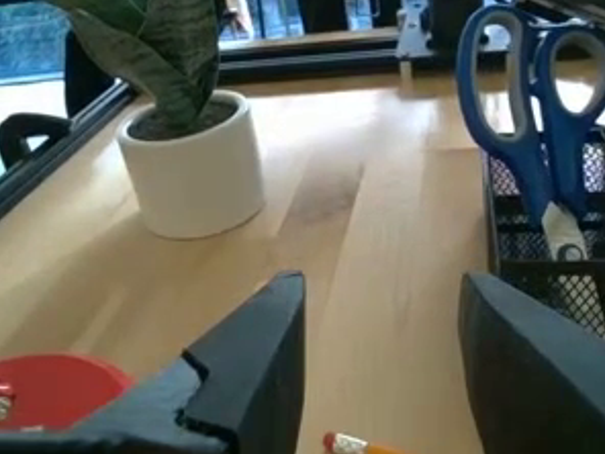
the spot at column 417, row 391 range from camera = 12.4 inches.
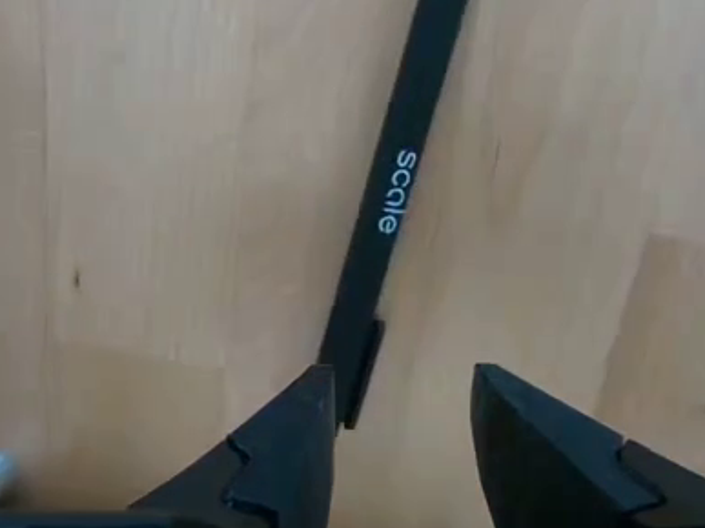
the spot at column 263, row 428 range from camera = 3.0 inches.
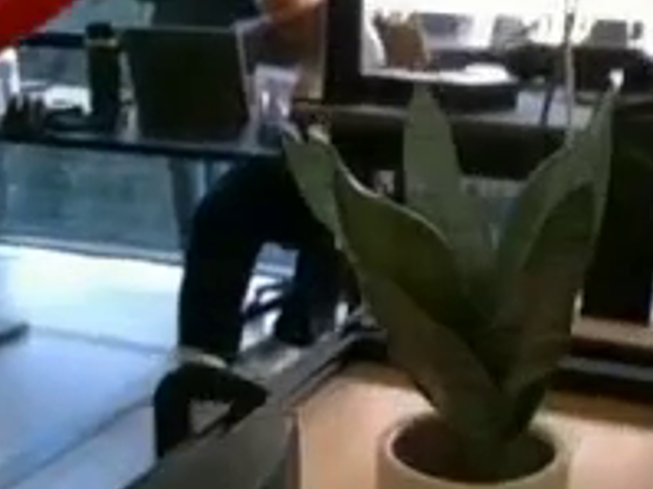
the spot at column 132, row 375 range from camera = 116.7 inches.
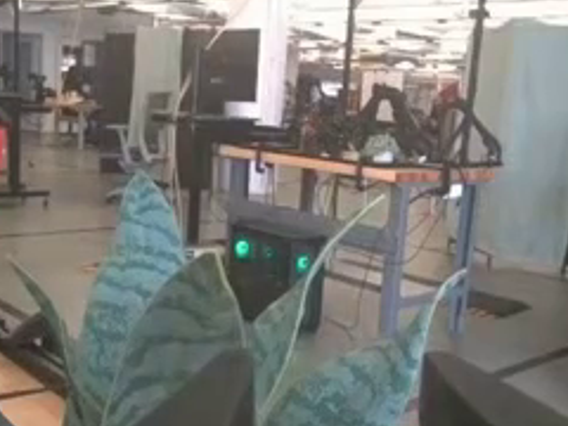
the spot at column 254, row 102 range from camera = 164.4 inches.
